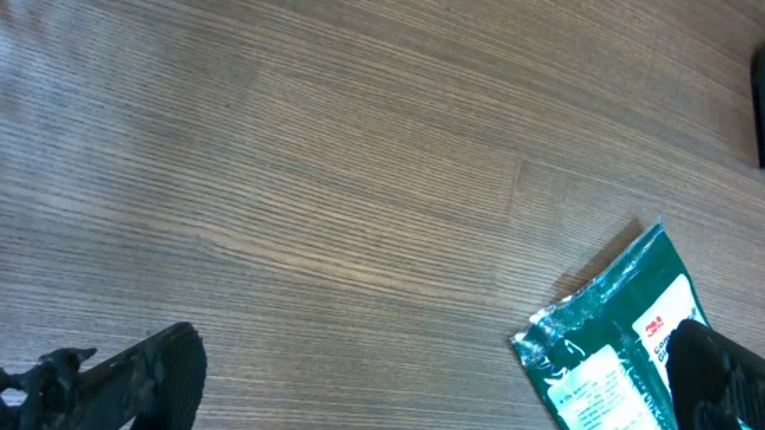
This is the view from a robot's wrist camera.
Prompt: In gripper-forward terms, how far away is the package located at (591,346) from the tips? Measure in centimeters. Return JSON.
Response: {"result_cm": 14.4}

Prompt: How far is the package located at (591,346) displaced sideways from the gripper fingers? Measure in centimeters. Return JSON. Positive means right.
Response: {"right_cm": 9.7}

